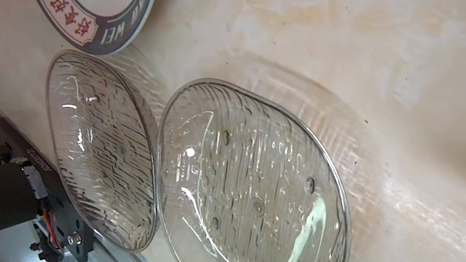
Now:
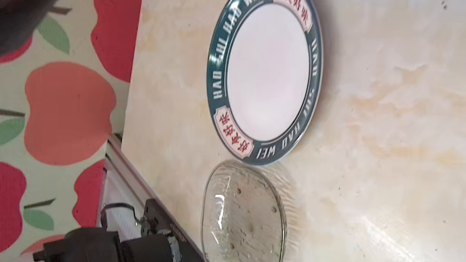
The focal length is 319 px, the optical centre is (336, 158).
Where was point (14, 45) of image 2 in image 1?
out of view
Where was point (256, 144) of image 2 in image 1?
[100, 22]
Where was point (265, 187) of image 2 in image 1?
[126, 88]
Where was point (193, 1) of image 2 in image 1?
out of view
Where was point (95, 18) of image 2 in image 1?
out of view
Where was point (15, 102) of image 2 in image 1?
out of view
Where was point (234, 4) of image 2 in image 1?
out of view
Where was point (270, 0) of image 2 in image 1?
out of view
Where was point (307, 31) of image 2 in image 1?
out of view
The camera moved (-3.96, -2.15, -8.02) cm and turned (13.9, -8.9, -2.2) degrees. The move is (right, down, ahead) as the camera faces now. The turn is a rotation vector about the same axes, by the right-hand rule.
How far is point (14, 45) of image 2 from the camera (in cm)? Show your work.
Same point in image 1: out of view, so can't triangulate
Depth ~ 14.7 cm
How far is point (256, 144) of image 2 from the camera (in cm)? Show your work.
Same point in image 1: (100, 22)
Lens distortion: small, but non-square pixels can throw off triangulation
Depth ~ 34.3 cm
